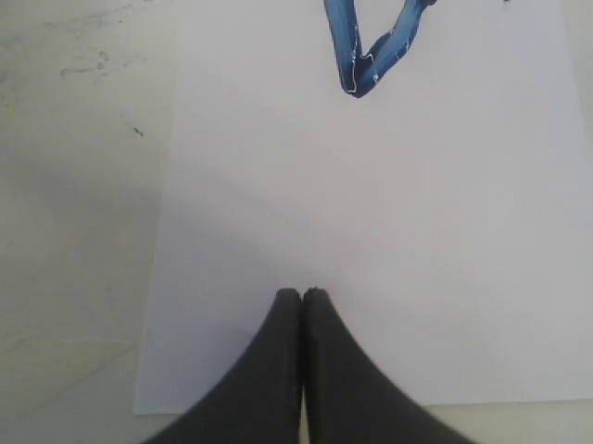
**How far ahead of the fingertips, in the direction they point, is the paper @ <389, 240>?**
I'd say 39 mm.

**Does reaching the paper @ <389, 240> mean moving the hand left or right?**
Right, no doubt.

